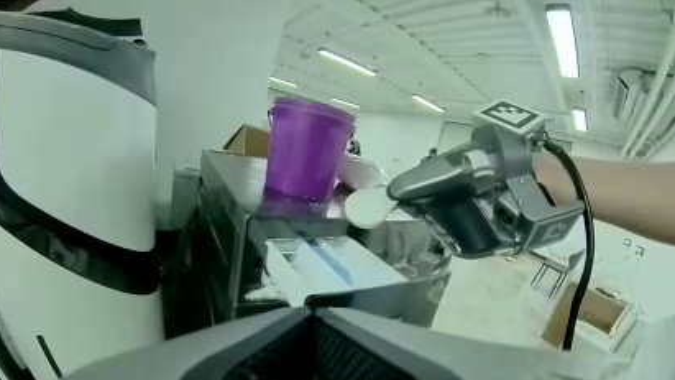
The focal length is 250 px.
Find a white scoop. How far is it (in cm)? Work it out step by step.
Position in the image: (363, 208)
Edge pixels: (349, 219), (386, 195)
Span in the image = √((386 - 349)² + (219 - 195)²) = 44 px
Real span ≈ 4.7 cm
Distance from the camera = focal length · real span / span in the image = 250 · 4.7 / 44 = 26.7 cm
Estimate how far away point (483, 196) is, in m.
0.218
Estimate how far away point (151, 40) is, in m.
1.185
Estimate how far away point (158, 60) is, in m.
1.255
